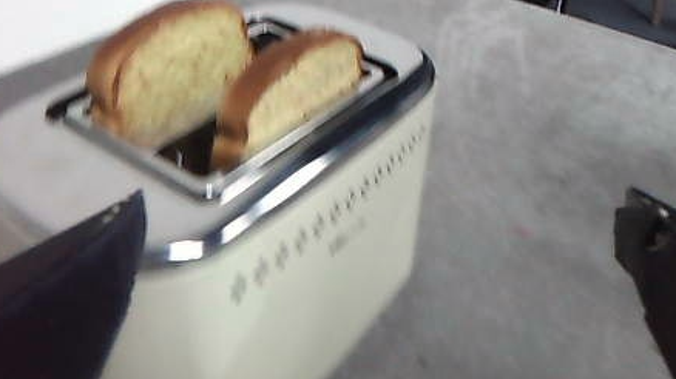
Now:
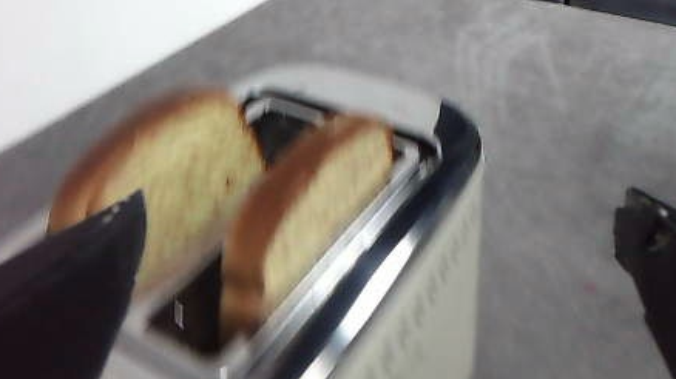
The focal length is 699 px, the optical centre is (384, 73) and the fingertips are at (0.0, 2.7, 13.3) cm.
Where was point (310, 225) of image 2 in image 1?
[288, 102]
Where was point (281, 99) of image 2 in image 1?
[277, 25]
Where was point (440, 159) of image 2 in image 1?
[399, 80]
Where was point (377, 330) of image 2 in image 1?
[328, 182]
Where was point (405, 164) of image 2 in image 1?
[370, 79]
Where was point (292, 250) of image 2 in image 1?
[272, 117]
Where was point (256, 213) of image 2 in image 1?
[247, 81]
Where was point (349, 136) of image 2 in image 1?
[326, 41]
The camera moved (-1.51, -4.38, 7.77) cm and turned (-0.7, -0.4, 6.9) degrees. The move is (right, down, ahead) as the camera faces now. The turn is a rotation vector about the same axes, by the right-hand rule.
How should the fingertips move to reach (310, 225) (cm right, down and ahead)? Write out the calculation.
Match in image 1: (288, 102)
Lens distortion: small
With the camera's turn undone = (288, 102) rotated by (0.7, 0.4, -6.9) degrees = (297, 104)
Parallax in y = 104 − 225 = -121 px
Pixels from centre = 104 − 73 = 31 px
Depth = (focal length × move down − pixels from centre × move ahead) ÷ parallax = (699 × (-4.38) − 31 × 7.77) ÷ (-121) = (-3061.62 − 240.87) ÷ (-121) = -3302.49 ÷ (-121) = 27.3 cm
Right of the camera = (x − centre x) × depth ÷ focal length = (310 − 384) × 27.3 ÷ 699 = -2.9 cm
Down from the camera = (y − centre y) × depth ÷ focal length = (225 − 73) × 27.3 ÷ 699 = 5.9 cm
Offset = (right, down, depth) − fingertips = (-2.9, 5.9, 27.3) − (0.0, 2.7, 13.3) = (-2.9, 3.2, 14.0) cm
Between the fingers? no
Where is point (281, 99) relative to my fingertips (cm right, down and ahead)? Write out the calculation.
Match in image 1: (277, 25)
Lens distortion: small
With the camera's turn undone = (277, 25) rotated by (0.7, 0.4, -6.9) degrees = (276, 29)
Parallax in y = 29 − 99 = -70 px
Pixels from centre = 29 − 73 = -44 px
Depth = (focal length × move down − pixels from centre × move ahead) ÷ parallax = (699 × (-4.38) − (-44) × 7.77) ÷ (-70) = (-3061.62 − (-341.88)) ÷ (-70) = -2719.74 ÷ (-70) = 38.9 cm
Right of the camera = (x − centre x) × depth ÷ focal length = (281 − 384) × 38.9 ÷ 699 = -5.7 cm
Down from the camera = (y − centre y) × depth ÷ focal length = (99 − 73) × 38.9 ÷ 699 = 1.4 cm
Offset = (right, down, depth) − fingertips = (-5.7, 1.4, 38.9) − (0.0, 2.7, 13.3) = (-5.7, -1.3, 25.6) cm
Between the fingers? no
